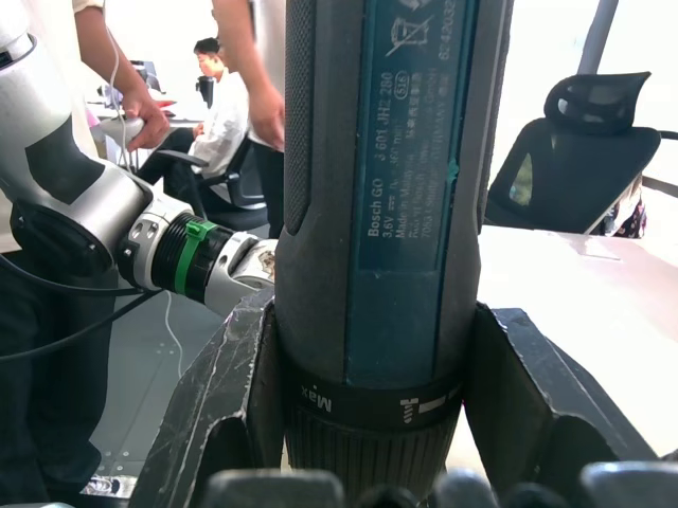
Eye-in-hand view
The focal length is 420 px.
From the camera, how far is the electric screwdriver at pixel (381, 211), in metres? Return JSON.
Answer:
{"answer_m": 0.062}
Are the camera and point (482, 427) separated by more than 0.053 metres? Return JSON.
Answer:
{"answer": true}
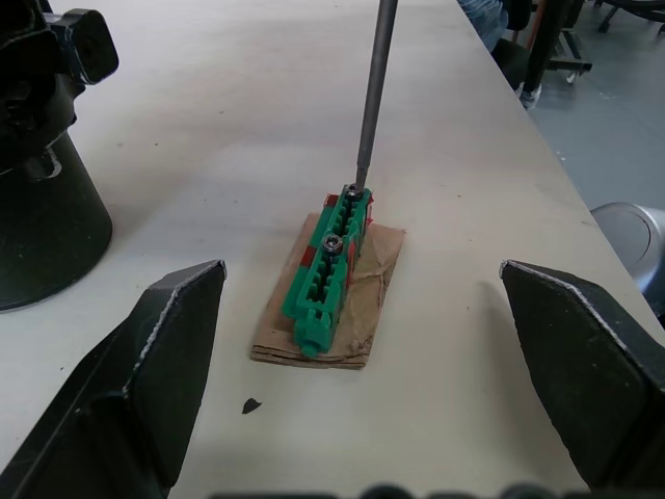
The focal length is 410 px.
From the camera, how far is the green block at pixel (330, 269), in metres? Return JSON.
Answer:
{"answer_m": 0.099}
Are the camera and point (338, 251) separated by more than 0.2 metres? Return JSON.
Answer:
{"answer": false}
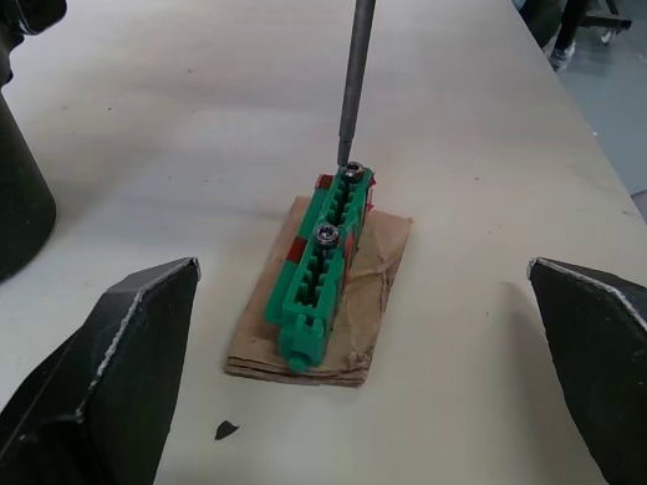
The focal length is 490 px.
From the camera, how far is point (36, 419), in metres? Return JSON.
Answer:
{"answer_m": 0.057}
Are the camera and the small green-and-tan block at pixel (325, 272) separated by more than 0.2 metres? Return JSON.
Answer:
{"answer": false}
